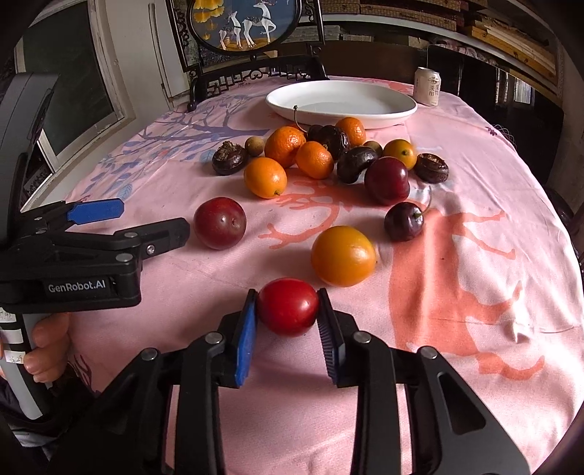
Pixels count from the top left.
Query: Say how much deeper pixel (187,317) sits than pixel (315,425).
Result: ~5 cm
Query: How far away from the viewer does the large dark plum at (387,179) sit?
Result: ~16 cm
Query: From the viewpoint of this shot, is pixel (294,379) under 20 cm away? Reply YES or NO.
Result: YES
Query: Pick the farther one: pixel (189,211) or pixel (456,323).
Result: pixel (189,211)
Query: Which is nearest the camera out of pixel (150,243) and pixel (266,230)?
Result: pixel (150,243)
